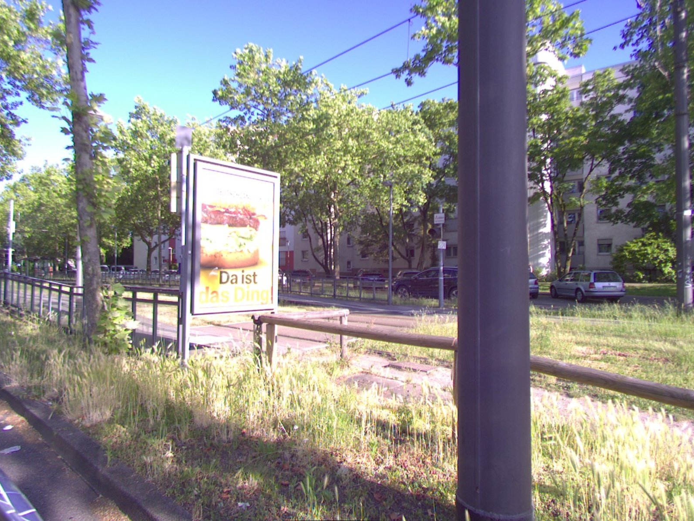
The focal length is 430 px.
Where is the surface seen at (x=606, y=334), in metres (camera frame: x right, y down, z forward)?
(5.42, 1.50, 9.24)

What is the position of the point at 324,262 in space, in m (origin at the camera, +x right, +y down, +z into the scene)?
(-2.67, 0.30, 51.10)

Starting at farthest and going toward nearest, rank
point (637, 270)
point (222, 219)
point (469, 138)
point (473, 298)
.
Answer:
point (637, 270), point (473, 298), point (222, 219), point (469, 138)

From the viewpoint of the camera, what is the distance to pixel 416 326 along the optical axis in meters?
10.7

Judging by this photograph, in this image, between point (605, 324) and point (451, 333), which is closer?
point (451, 333)

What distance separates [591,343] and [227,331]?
730cm

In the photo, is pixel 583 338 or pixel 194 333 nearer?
pixel 583 338

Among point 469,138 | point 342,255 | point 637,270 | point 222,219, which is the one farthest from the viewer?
point 342,255

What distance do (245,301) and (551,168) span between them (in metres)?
32.5

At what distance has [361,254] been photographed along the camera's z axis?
47.1m

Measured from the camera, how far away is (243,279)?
19.1 feet

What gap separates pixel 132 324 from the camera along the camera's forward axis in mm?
6036

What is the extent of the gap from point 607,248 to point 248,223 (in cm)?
4079

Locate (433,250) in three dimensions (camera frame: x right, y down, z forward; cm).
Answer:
(904, -105, 4546)

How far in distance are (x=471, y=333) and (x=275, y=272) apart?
4.39m

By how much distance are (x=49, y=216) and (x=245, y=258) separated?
51.6 m

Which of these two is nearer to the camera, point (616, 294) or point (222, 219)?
point (222, 219)

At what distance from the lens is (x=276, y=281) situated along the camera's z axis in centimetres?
625

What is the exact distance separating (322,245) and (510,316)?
4018cm

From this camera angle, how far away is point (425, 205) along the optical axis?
113ft

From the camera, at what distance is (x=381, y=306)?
53.7 feet

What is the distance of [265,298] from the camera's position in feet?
19.9

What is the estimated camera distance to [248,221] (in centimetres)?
590
